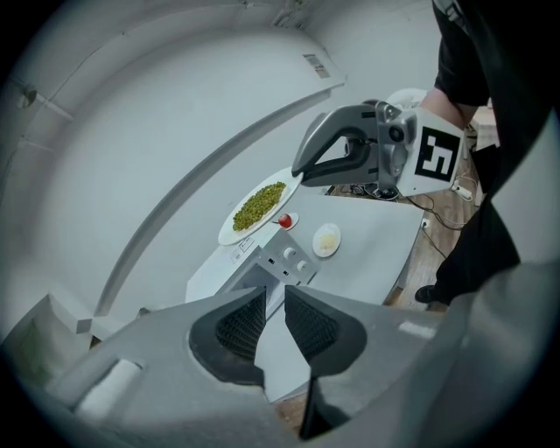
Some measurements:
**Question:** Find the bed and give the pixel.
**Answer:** I can't find the bed in this picture.

**Question:** Which one is closer up, the spot at (244,135) or the spot at (370,271)?
**Answer:** Going with the spot at (370,271).

**Question:** Say how far the spot at (157,247) is from the spot at (258,256).
**Answer:** They're about 55.5 in apart.

**Question:** Guess how far the microwave is from the lens.
**Answer:** Maybe 15.2 in.

